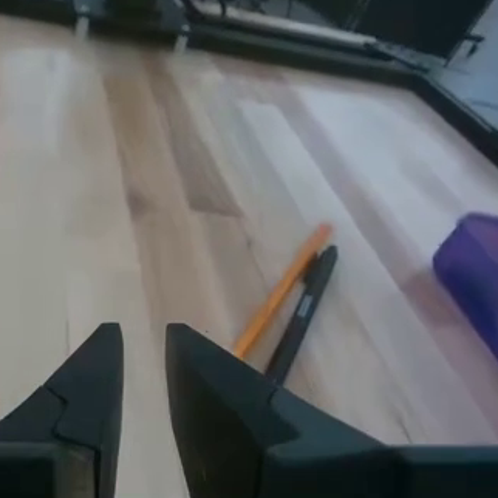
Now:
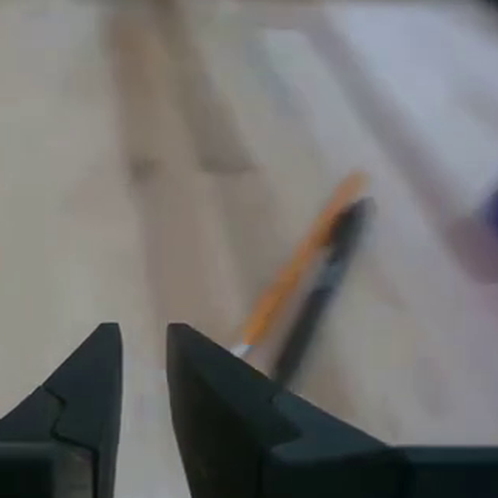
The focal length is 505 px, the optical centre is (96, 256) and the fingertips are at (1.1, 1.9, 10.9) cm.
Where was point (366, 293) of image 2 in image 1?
[337, 326]
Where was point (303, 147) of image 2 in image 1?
[279, 200]
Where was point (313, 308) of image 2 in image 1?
[293, 333]
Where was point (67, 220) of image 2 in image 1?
[72, 242]
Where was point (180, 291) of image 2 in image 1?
[176, 311]
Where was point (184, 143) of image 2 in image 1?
[176, 185]
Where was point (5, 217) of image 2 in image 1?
[16, 234]
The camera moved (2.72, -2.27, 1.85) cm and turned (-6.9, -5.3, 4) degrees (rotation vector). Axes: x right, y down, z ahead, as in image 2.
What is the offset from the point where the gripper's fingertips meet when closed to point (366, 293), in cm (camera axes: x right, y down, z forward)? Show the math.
In image 1: (337, 326)
Lens distortion: small
Without the rotation = (337, 326) rotated by (6.9, 5.3, -4) degrees = (397, 247)
Disparity in y = 247 − 293 = -46 px
Pixels from centre = 247 − 256 = -9 px
Depth = (focal length × move down − pixels from centre × move ahead) ÷ disparity = (505 × (-2.27) − (-9) × 1.85) ÷ (-46) = (-1146.35 − (-16.65)) ÷ (-46) = -1129.7 ÷ (-46) = 24.6 cm
Right of the camera = (x − centre x) × depth ÷ focal length = (366 − 96) × 24.6 ÷ 505 = 13.2 cm
Down from the camera = (y − centre y) × depth ÷ focal length = (293 − 256) × 24.6 ÷ 505 = 1.8 cm
Offset = (right, down, depth) − fingertips = (13.2, 1.8, 24.6) − (1.1, 1.9, 10.9) = (12.1, -0.1, 13.7) cm
Between the fingers? no
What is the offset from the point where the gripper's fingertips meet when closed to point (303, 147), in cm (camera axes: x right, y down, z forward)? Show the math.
In image 1: (279, 200)
Lens distortion: small
Without the rotation = (279, 200) rotated by (6.9, 5.3, -4) degrees = (332, 119)
Disparity in x = 332 − 303 = 29 px
Pixels from centre = 332 − 96 = 236 px
Depth = (focal length × move right − pixels from centre × move ahead) ÷ disparity = (505 × 2.72 − 236 × 1.85) ÷ 29 = (1373.6 − 436.6) ÷ 29 = 937 ÷ 29 = 32.3 cm
Right of the camera = (x − centre x) × depth ÷ focal length = (303 − 96) × 32.3 ÷ 505 = 13.2 cm
Down from the camera = (y − centre y) × depth ÷ focal length = (147 − 256) × 32.3 ÷ 505 = -7.0 cm
Offset = (right, down, depth) − fingertips = (13.2, -7.0, 32.3) − (1.1, 1.9, 10.9) = (12.1, -8.9, 21.4) cm
Between the fingers? no
